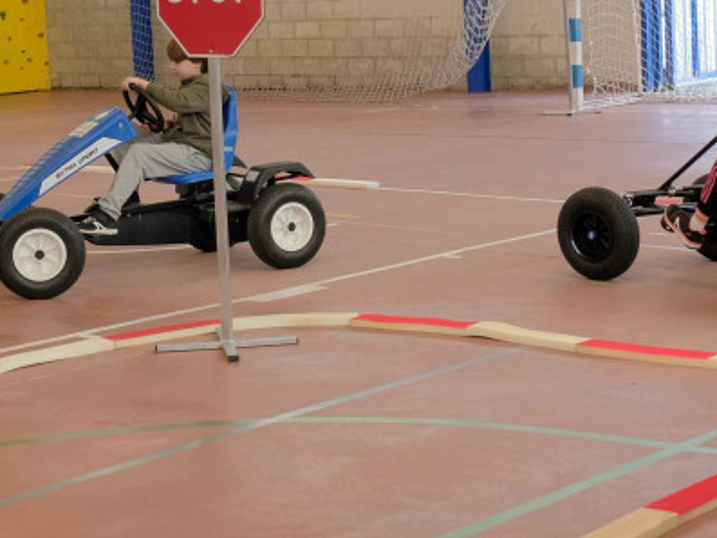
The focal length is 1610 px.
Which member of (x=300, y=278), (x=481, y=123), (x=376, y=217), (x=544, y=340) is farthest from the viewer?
(x=481, y=123)

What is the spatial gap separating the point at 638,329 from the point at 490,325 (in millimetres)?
532

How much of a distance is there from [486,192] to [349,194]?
0.82 m

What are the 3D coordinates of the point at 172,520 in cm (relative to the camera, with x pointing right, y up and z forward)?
(-44, -60, 395)

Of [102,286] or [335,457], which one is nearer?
[335,457]

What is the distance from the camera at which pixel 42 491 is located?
13.9 feet

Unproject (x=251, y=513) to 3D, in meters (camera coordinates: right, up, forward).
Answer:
(-0.25, -0.59, 3.97)

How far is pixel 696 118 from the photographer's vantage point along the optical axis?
13235mm

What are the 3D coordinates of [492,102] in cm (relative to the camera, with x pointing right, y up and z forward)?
(132, 165, 1583)

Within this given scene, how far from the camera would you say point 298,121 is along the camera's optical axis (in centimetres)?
1486

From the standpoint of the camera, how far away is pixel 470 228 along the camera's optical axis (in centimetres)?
816

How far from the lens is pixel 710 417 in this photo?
4516 millimetres

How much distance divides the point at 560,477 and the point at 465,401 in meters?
0.82

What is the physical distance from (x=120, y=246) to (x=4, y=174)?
393cm

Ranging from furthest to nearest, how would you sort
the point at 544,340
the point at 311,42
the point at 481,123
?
the point at 311,42 > the point at 481,123 > the point at 544,340

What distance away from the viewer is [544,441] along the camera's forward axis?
14.5 feet

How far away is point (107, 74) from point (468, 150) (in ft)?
32.5

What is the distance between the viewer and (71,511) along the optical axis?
4.07 meters

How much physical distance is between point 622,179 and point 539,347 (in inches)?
167

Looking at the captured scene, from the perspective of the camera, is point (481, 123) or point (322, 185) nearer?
point (322, 185)

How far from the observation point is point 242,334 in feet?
19.6

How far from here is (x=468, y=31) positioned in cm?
1663
